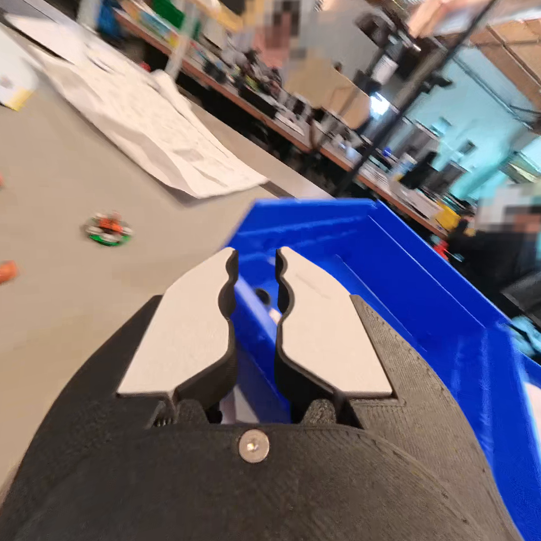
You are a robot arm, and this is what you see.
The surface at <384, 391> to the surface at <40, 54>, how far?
451 millimeters
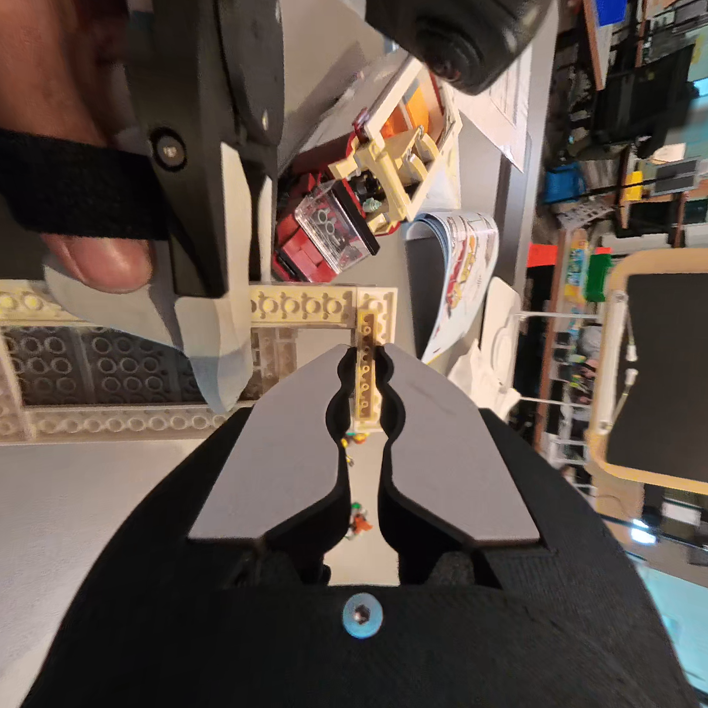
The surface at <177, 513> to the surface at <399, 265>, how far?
317 millimeters
